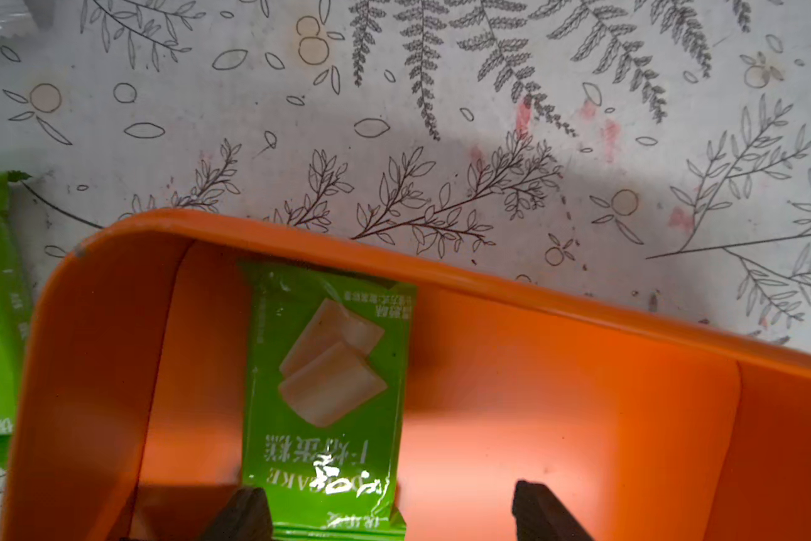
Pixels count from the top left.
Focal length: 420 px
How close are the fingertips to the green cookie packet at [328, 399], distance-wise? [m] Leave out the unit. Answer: 0.03
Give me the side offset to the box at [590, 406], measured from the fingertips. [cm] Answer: right: 7
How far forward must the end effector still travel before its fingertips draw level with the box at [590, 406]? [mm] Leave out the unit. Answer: 40
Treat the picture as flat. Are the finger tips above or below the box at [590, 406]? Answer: below
